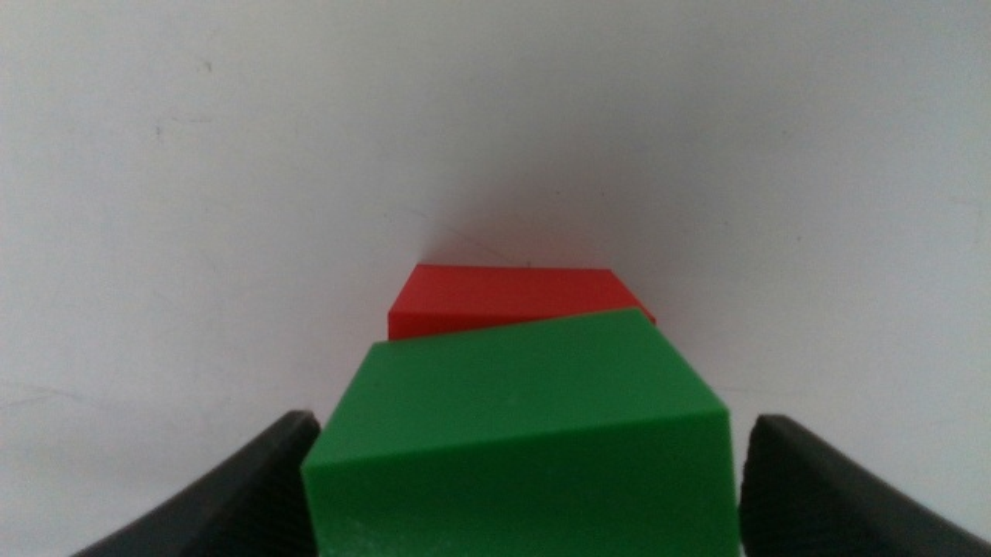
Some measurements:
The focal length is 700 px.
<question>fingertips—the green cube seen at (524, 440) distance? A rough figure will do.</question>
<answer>approximately 4cm</answer>
